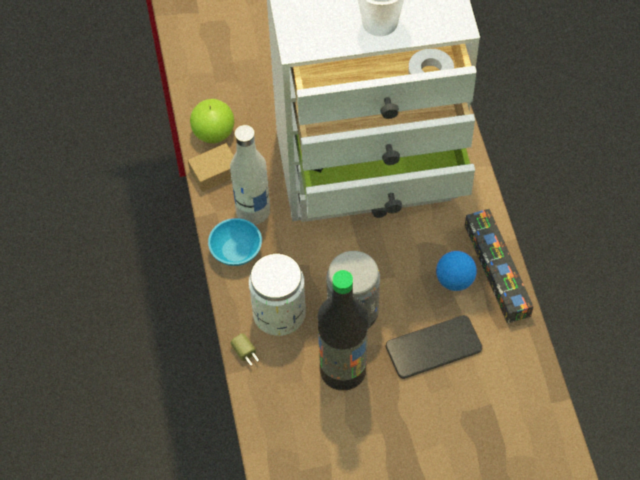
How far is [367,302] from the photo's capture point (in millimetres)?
2122

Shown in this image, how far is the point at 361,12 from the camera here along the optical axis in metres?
1.94

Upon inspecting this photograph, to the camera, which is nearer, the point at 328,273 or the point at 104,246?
the point at 328,273

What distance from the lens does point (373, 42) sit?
1964mm

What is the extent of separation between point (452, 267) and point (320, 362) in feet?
0.89

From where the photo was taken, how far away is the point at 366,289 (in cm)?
209.4

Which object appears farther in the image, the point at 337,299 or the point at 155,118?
the point at 155,118

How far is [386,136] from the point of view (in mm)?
2009

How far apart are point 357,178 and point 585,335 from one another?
4.235ft

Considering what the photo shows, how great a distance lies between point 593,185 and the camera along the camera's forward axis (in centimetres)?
346.8

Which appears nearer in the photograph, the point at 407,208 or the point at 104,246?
the point at 407,208

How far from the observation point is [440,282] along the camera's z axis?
222.0 cm

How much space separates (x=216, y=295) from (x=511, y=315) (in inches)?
19.34

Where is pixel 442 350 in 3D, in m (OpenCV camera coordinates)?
(0.199, 0.180, 2.179)

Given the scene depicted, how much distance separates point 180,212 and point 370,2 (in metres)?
1.63

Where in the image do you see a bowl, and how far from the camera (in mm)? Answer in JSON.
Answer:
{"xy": [235, 242], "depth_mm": 2296}

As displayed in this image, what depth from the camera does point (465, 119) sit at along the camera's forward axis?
2010mm

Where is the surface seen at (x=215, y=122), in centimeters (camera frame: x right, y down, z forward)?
(-18.3, -20.6, 235.0)
